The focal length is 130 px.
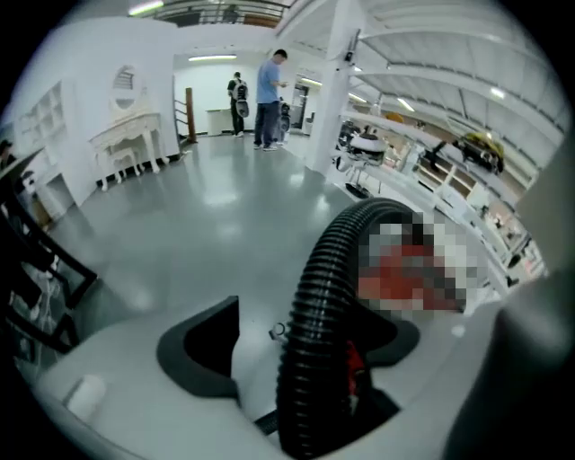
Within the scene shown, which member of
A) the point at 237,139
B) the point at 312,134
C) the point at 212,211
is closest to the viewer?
the point at 212,211

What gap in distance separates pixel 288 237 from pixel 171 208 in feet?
3.047

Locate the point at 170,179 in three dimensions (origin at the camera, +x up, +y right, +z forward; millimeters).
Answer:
(568, -1332, 1145)

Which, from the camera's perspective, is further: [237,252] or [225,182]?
[225,182]

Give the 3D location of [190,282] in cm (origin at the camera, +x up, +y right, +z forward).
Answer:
(-23.9, -46.1, 51.7)

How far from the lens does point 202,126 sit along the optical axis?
2846 mm

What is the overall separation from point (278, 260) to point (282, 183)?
0.831m

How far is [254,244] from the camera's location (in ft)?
2.352

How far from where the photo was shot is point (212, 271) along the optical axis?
22.64 inches

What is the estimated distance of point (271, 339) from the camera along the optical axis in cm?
41.9

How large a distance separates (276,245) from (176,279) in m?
0.534

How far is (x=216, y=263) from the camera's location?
1.986 feet

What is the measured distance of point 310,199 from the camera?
3.599 feet

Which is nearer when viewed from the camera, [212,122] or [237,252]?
[237,252]

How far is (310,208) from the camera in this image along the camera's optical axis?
1.008 metres

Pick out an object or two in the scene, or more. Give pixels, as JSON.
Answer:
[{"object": "blue shirt", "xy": [269, 84]}]

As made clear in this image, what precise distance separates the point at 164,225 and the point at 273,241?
0.752 m

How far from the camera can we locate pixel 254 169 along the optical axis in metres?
1.435
